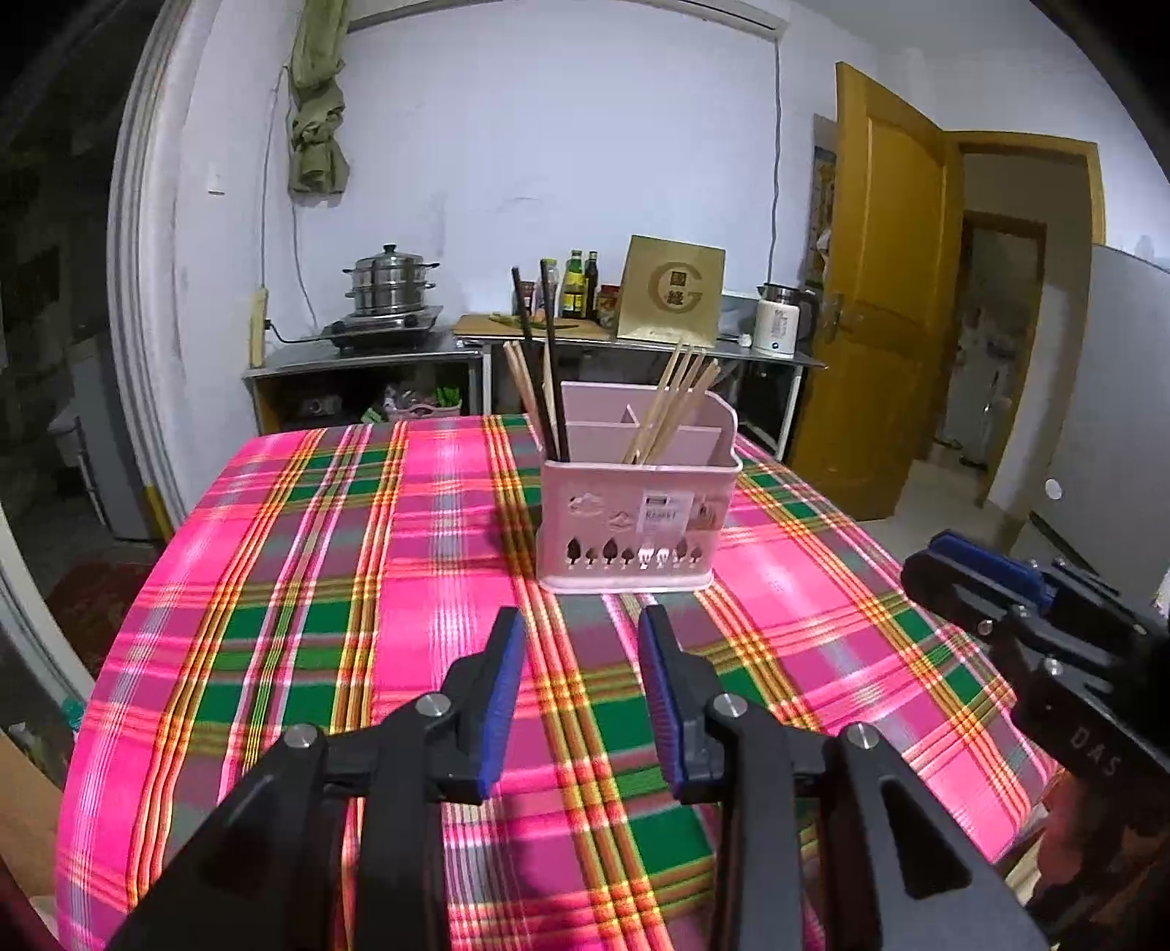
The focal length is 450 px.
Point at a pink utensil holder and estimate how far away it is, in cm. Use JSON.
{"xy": [619, 526], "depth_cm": 32.4}
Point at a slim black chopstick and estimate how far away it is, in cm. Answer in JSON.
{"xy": [562, 437], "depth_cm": 28.5}
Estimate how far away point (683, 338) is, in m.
1.24
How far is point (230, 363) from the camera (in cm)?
91.9
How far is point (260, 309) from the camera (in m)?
0.96
